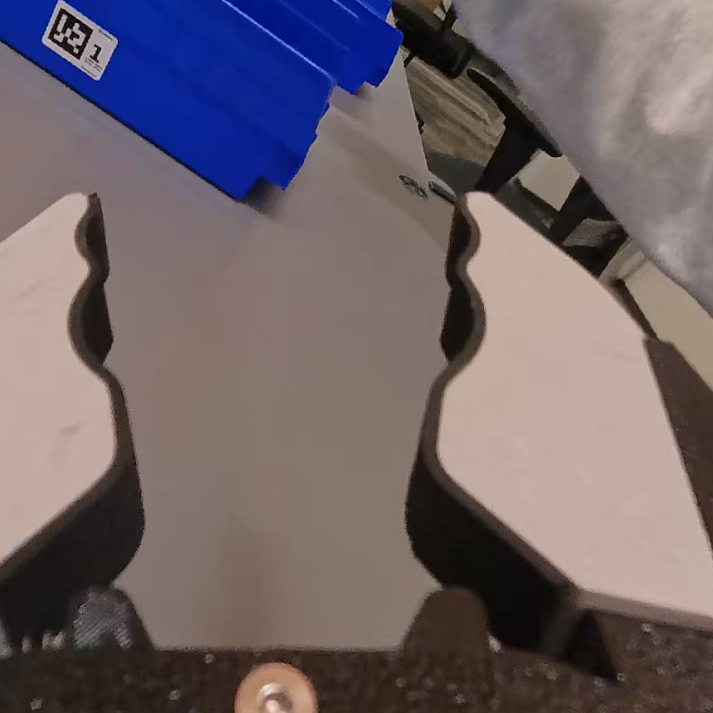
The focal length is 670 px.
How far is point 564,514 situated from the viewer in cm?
7.3

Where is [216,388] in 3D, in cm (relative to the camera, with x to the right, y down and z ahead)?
(-6.4, 1.1, 29.5)

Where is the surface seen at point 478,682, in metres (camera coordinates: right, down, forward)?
(0.008, 0.024, 0.057)

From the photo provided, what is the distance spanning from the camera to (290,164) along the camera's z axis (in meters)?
0.388

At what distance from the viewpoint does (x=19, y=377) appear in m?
0.079

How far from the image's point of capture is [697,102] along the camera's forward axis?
0.389 m

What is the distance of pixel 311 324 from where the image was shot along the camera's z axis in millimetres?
377

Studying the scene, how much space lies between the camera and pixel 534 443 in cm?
8.0

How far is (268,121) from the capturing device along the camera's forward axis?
1.219 feet

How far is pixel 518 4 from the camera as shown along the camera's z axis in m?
0.416

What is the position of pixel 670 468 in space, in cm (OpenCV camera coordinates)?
(3.3, 1.1, 7.9)

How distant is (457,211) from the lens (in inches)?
4.59
